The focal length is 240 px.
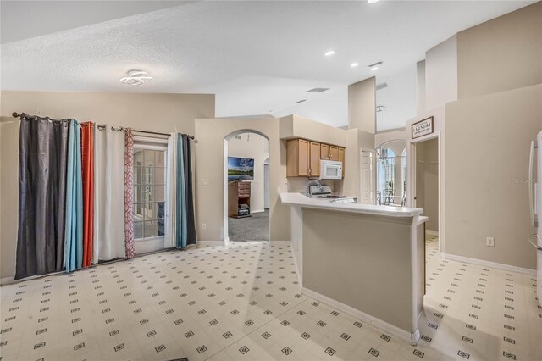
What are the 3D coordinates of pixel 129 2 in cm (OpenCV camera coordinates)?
(-120, -150, 200)

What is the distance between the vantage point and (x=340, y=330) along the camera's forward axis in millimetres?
1933

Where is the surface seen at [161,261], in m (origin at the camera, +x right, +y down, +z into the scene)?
(-1.71, 1.26, 3.69)

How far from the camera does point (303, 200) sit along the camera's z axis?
2.65 m

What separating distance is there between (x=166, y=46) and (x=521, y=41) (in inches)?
185

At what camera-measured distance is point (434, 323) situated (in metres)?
2.03

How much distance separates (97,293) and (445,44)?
6.15 m

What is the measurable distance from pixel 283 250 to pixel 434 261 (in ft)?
7.68

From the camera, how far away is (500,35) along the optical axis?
3.39 metres

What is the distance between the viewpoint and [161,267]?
11.3 ft

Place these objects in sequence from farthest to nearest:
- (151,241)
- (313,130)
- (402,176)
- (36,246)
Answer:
(402,176), (313,130), (151,241), (36,246)

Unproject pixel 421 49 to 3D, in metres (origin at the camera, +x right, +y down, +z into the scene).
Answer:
(2.67, -2.33, 4.21)

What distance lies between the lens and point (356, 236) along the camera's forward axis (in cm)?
205

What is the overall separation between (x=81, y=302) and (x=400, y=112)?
923 cm

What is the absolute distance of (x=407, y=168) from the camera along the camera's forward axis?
4867 mm

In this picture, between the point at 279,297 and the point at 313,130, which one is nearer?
the point at 279,297

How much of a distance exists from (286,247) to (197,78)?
3.26 meters

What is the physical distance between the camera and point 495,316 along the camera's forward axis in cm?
212

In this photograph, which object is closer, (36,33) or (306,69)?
(36,33)

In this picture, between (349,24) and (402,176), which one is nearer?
(349,24)

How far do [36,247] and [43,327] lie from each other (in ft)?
4.79

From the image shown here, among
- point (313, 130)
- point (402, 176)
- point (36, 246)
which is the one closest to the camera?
point (36, 246)

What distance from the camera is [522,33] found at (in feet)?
10.7
